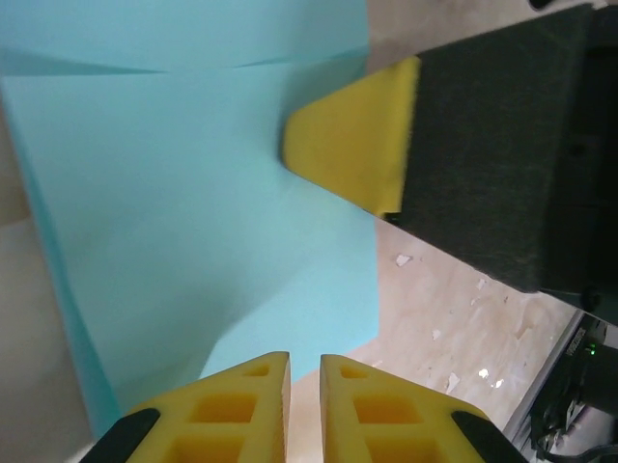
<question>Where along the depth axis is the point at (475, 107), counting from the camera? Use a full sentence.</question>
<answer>The distance between the lens and the point at (475, 107) is 8 centimetres.</answer>
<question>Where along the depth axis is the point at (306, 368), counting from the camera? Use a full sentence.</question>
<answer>The distance between the lens and the point at (306, 368) is 13 centimetres.</answer>
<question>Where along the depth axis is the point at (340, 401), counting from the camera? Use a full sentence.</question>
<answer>The distance between the lens and the point at (340, 401) is 7 centimetres.</answer>
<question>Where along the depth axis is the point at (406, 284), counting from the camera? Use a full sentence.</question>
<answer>The distance between the lens and the point at (406, 284) is 16 centimetres.</answer>
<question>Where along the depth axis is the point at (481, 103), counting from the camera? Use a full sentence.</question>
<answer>The distance between the lens and the point at (481, 103) is 8 centimetres.</answer>
